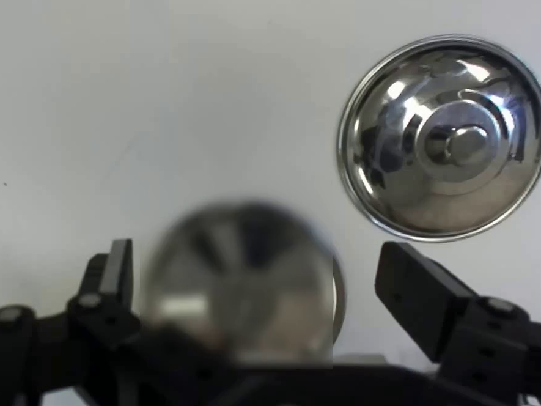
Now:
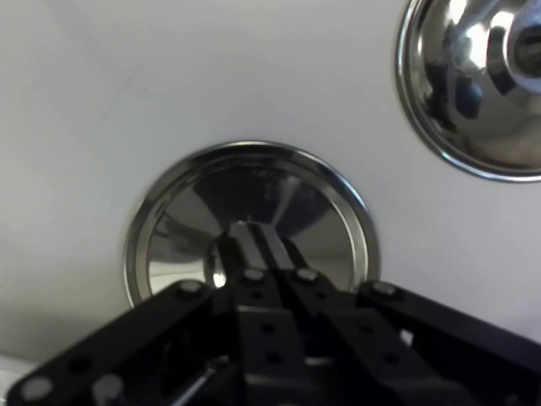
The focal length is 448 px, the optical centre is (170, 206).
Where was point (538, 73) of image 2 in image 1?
[439, 161]
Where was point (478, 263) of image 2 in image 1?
hidden
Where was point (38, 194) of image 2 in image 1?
[49, 235]
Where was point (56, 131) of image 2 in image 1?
[66, 185]
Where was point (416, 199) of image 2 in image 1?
[348, 251]
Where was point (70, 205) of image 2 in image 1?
[75, 245]
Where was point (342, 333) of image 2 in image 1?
on the gripper
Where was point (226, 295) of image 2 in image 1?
on the gripper
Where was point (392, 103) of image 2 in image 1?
[332, 177]
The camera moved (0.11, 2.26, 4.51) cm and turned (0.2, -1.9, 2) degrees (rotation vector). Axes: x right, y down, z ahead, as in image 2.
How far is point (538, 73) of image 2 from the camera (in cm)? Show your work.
In image 1: (439, 161)
Lens distortion: small
With the camera's turn undone = (439, 161) rotated by (-0.2, 1.9, -2) degrees = (458, 152)
Disparity in x = 458 - 538 = -80 px
Pixels from centre = 458 - 170 = 288 px
Depth = (focal length * move right - pixels from centre * move ahead) / disparity = (448 * 0.11 - 288 * 4.51) / (-80) = (49.28 - 1298.88) / (-80) = -1249.6 / (-80) = 15.6 cm
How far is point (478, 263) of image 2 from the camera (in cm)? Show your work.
In image 1: hidden, so can't triangulate
Depth by eye ~ 17.5 cm
